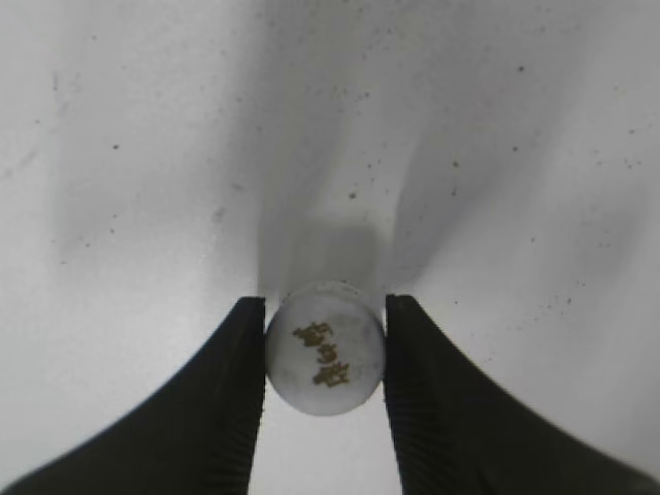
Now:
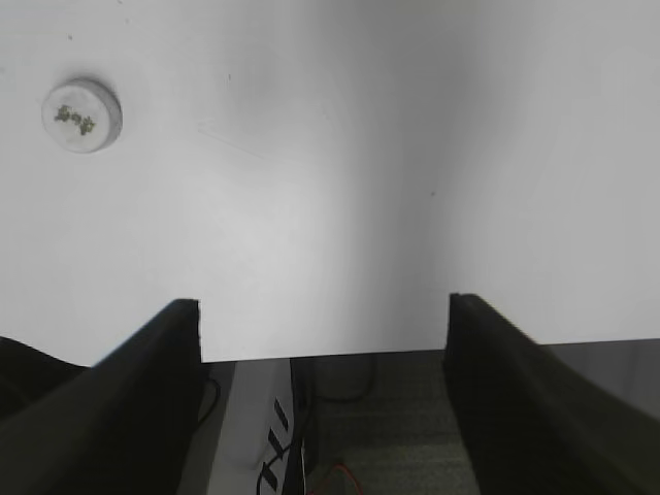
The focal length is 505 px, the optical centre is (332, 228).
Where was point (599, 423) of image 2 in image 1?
on the gripper
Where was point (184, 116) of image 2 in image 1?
[477, 339]
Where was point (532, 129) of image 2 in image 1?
out of view
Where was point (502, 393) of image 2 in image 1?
on the gripper
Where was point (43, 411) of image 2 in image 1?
on the gripper
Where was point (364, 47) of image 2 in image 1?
out of view
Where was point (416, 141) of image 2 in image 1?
out of view
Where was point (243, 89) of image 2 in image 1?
[589, 323]
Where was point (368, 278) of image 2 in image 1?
out of view
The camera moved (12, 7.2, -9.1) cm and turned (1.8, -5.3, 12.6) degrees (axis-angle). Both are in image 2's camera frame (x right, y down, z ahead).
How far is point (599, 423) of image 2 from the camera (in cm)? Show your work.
Match in image 1: it moves with the camera, so can't triangulate
Depth by eye ≈ 7.0 cm
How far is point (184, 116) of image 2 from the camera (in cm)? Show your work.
Match in image 1: (477, 339)
Lens distortion: small
Without the rotation = (477, 339) rotated by (-1.8, 5.3, -12.6) degrees = (554, 319)
Shift in x = 554 - 184 = 370 px
Pixels from centre = 554 - 332 = 222 px
Depth = (focal length · move right - pixels from centre · move ahead) / shift = (505 · 12 - 222 · (-9.1)) / 370 = (6060 - (-2020.2)) / 370 = 8080.2 / 370 = 21.8 cm
